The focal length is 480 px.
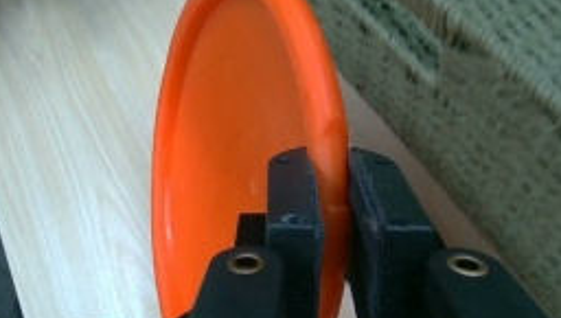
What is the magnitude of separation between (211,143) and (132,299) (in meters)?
0.12

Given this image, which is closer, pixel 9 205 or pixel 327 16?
pixel 327 16

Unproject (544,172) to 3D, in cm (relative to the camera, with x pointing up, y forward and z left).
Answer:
(-0.5, 18.5, -10.3)

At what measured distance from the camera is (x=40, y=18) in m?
0.40

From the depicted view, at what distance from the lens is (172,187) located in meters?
0.26

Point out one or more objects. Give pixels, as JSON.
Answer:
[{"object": "plate", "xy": [239, 128]}]

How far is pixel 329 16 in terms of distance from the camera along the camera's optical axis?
0.968 ft

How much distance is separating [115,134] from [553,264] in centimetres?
27.6

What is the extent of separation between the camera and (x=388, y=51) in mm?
248

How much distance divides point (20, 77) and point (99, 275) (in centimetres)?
18.8

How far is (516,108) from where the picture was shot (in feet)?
0.59

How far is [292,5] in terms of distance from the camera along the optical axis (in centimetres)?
12.5

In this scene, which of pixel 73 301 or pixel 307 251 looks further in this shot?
pixel 73 301

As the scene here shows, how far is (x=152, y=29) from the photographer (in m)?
0.38

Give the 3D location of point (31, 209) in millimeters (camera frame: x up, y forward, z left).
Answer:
(-34, 319, 167)

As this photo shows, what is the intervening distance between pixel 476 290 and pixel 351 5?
8.66 inches

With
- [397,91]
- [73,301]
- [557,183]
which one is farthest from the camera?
[73,301]

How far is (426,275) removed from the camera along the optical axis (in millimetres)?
71
